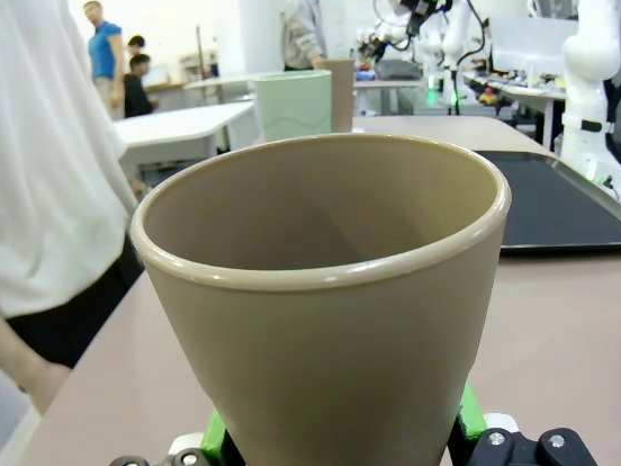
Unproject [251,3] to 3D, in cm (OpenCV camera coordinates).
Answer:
(-61.4, -235.1, 373.1)

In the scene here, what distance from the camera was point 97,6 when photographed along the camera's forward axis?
263.3 cm

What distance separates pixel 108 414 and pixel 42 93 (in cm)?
44.3

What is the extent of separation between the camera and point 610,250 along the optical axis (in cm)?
35.2

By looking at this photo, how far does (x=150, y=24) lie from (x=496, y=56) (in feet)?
12.336

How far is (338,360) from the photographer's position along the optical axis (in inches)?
2.46

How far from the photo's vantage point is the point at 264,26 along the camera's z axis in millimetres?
4039

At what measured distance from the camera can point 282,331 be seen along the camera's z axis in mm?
60

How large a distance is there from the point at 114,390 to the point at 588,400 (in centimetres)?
31.2

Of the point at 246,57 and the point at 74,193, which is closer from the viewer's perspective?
the point at 74,193

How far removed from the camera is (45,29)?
45.0 centimetres

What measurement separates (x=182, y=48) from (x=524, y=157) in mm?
4458

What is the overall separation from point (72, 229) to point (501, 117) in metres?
2.209

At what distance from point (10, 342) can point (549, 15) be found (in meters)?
5.528

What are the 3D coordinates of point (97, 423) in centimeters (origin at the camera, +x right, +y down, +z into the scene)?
(-13.7, 12.0, 21.6)

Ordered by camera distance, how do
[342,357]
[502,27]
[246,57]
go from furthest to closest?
1. [246,57]
2. [502,27]
3. [342,357]

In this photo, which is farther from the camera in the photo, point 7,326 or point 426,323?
point 7,326

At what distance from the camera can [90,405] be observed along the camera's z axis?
0.230m

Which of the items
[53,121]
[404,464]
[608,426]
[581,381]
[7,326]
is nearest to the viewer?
[404,464]

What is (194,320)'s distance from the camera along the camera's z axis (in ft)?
0.215

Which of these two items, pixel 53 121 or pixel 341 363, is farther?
pixel 53 121

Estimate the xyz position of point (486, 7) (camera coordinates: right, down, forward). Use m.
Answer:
(2.117, -2.778, 4.152)

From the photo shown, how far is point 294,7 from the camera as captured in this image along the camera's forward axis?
85.09 inches
